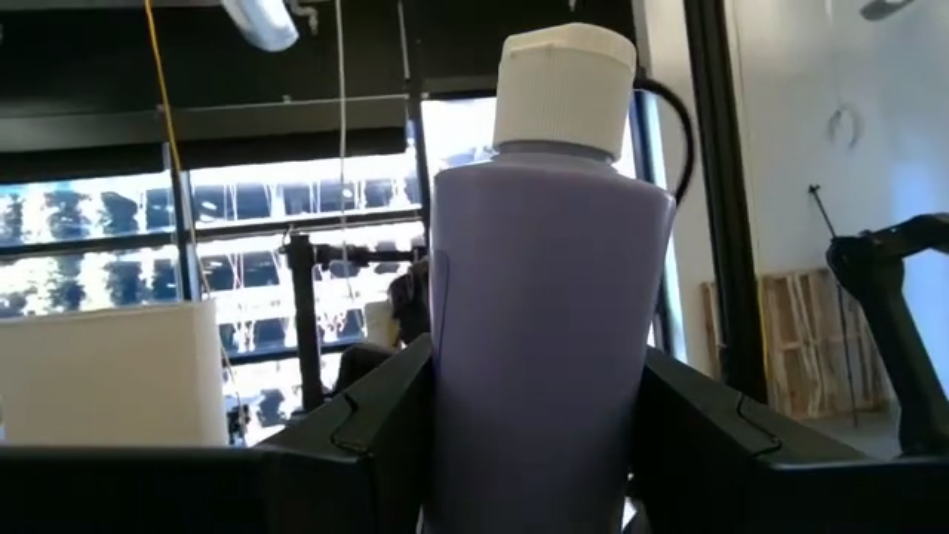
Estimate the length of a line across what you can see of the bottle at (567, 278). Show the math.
Real size ≈ 4.0 cm
Endpoints: (430, 278), (657, 279)
Size in pixels = √((657 - 430)² + (279 - 278)²) = 227 px
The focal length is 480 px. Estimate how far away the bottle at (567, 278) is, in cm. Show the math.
Distance = focal length × real size / size in pixels = 480 × 4.0 / 227 = 8.5 cm
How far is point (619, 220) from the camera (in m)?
0.076
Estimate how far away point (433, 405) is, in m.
0.090
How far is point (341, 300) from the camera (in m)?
3.054
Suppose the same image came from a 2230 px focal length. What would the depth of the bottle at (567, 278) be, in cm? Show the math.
Distance = focal length × real size / size in pixels = 2230 × 4.0 / 227 = 39.3 cm
